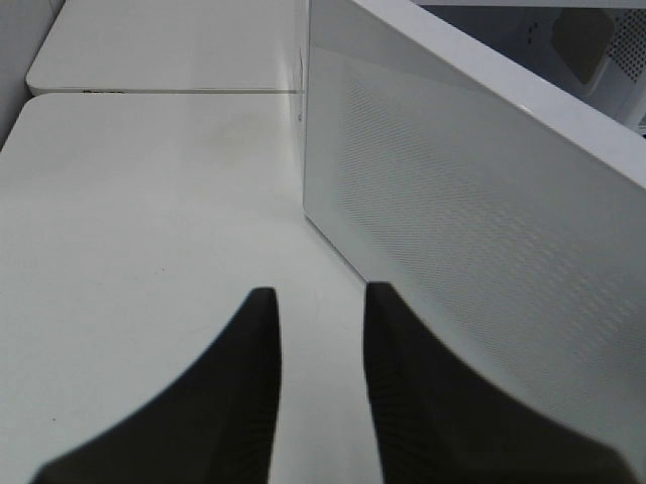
Q: What is the distance between the camera and pixel <408, 405>? No need to be exact.
A: 3 inches
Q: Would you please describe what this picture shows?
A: Two dark gripper fingers point towards an empty, pale flat surface, with a large light grey panel slanting across the right side and a dark, open-looking area with a perforated patch behind it at the top right.
Q: Given pixel <99, 387> and the point at pixel <474, 223>, return the one closer to the camera.
A: The point at pixel <474, 223>
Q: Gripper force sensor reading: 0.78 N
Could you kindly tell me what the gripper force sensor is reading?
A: The gripper force sensor is reading 0.78 N.
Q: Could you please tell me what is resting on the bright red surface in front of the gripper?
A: The surface in front of the gripper is actually white or pale grey, not bright red, and nothing appears to be resting on it.
Q: How far is pixel <412, 420> from where the picture was taken? No need to be exact.
A: 3 inches
